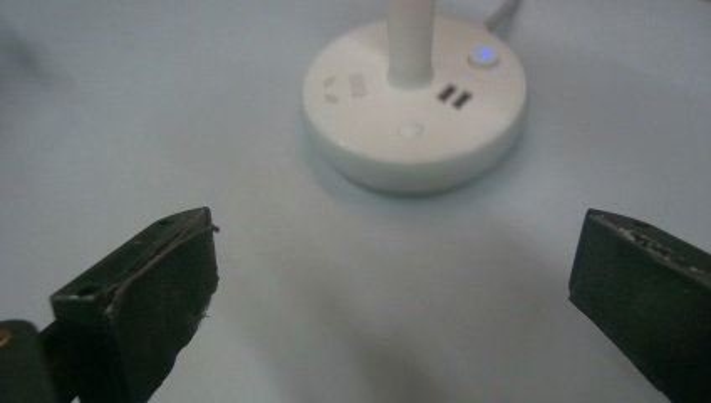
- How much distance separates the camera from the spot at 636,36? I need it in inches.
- The camera is 9.2 in from the spot at 636,36.
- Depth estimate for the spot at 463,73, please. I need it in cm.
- 18.5 cm, roughly.
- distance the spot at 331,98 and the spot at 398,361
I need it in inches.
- Roughly 5.0 in.
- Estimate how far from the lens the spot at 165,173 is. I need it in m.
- 0.210 m from the camera.
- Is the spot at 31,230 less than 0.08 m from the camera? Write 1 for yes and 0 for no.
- 0
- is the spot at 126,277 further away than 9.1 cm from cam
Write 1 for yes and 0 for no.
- 0
